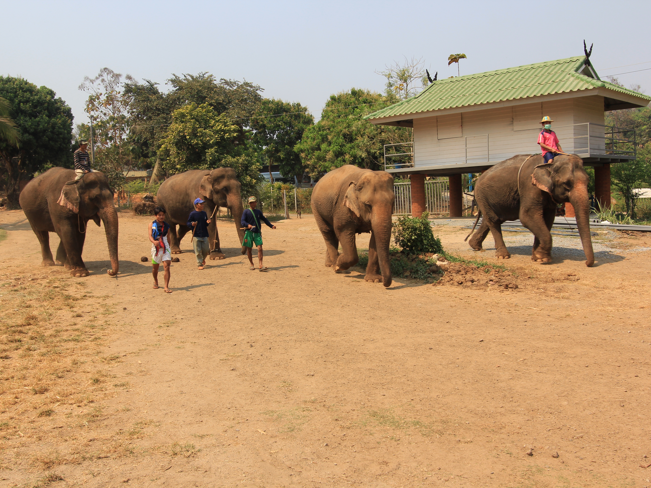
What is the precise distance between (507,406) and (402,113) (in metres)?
22.3

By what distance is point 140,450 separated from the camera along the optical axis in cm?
410

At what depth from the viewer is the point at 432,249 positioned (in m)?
12.4

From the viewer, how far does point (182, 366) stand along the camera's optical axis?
6.14m

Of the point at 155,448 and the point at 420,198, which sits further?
the point at 420,198

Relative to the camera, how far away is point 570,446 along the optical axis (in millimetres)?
4099

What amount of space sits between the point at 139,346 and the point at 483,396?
14.1 feet

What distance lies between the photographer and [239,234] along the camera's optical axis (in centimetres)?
1405

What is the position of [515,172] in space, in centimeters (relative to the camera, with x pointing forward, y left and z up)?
(1315, -463, 174)

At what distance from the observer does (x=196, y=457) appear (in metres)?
4.01

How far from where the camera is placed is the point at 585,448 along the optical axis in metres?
4.07

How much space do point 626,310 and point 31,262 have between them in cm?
1347

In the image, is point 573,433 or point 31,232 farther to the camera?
point 31,232

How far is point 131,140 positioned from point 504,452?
1687 inches

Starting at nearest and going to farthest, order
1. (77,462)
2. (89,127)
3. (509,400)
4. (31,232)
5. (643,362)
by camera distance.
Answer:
(77,462) < (509,400) < (643,362) < (31,232) < (89,127)

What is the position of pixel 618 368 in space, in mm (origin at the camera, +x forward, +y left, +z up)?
(5713, -3092, -1315)

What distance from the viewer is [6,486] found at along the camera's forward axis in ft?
11.7

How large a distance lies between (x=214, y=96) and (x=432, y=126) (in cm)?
1701

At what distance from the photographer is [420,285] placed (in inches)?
414

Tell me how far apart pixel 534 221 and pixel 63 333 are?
32.6ft

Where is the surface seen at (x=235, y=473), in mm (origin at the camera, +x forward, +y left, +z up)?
(3795, 636, -1625)

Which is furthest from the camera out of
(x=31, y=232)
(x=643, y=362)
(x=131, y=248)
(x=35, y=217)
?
(x=31, y=232)
